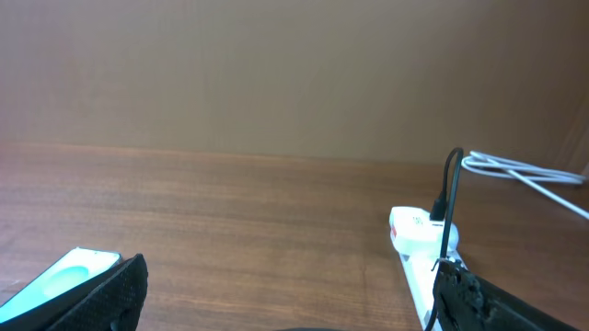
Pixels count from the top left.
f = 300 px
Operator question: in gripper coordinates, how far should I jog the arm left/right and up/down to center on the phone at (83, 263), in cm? Left by 23.7 cm, then down by 17.0 cm
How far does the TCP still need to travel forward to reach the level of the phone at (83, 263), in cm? 18.5 cm
